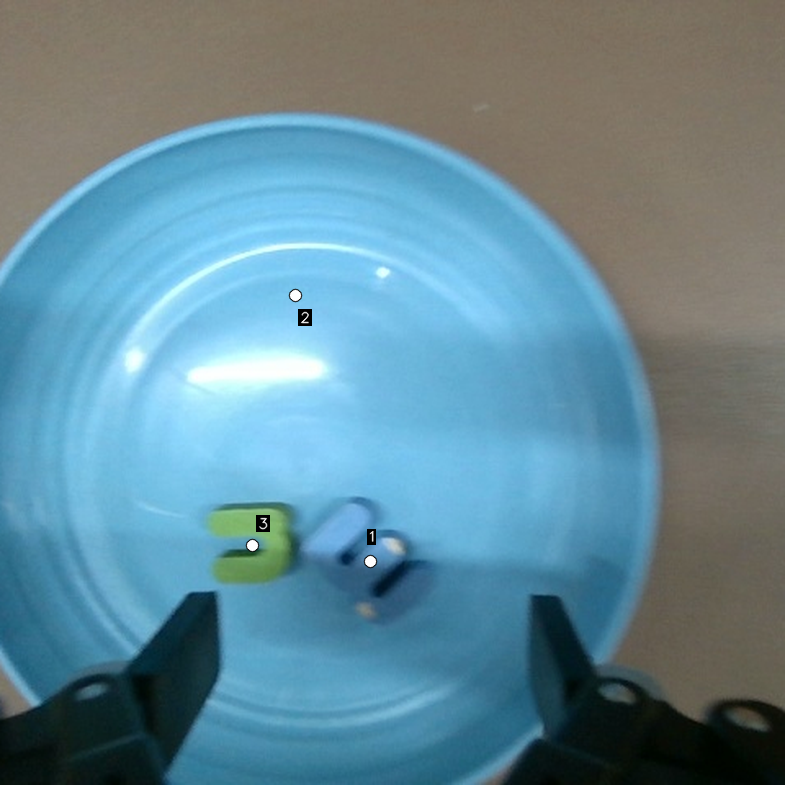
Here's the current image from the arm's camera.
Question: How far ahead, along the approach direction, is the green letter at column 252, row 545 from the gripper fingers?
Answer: 3.2 centimeters along the approach axis.

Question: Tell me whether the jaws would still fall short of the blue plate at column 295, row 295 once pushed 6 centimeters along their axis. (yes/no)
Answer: No

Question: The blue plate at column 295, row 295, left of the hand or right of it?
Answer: Going by the photo, left.

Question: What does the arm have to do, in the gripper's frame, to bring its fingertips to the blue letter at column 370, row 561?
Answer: Roughly 0.2 centimeters left, 1.1 centimeters up and 2.7 centimeters forward.

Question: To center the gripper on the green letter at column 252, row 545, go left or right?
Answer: I'd say left.

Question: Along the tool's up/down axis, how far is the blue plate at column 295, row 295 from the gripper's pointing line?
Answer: I'd say 9.1 centimeters up.

